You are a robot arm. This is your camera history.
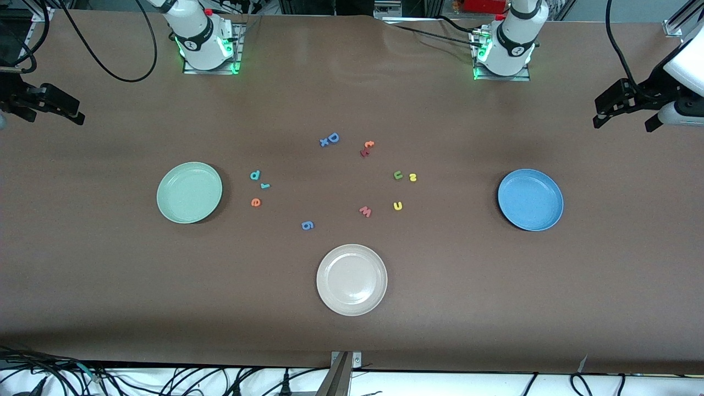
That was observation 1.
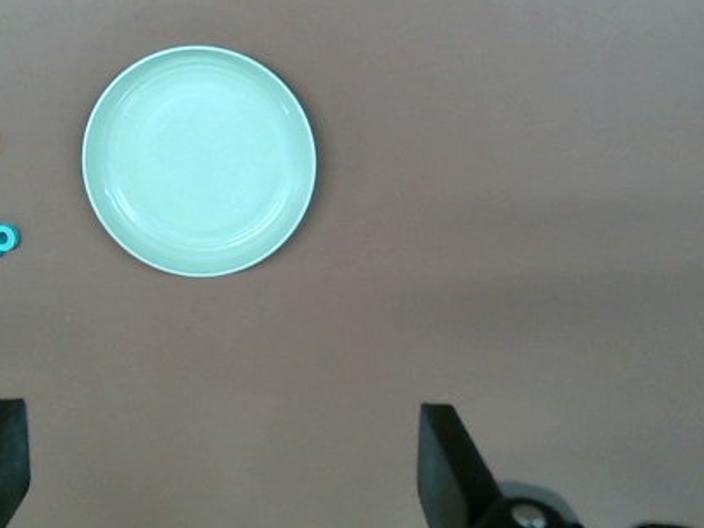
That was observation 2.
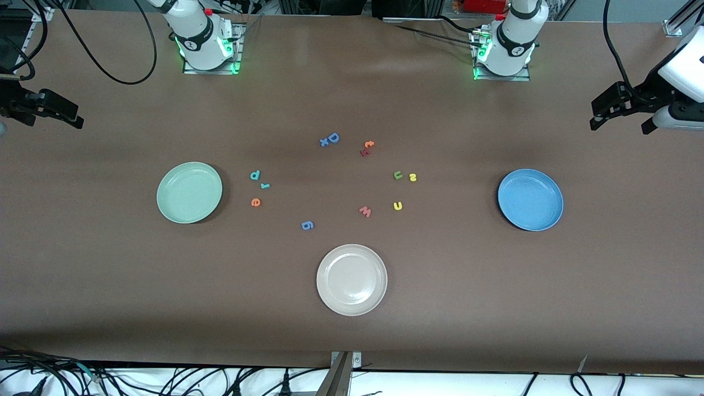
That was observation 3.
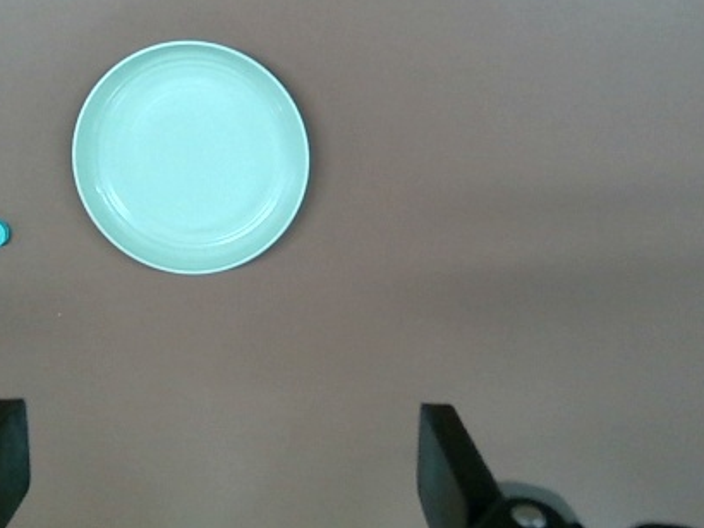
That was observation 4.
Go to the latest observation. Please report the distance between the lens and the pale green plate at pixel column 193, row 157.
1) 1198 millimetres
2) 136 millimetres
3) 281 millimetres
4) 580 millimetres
4
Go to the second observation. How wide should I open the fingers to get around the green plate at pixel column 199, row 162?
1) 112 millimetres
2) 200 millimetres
2
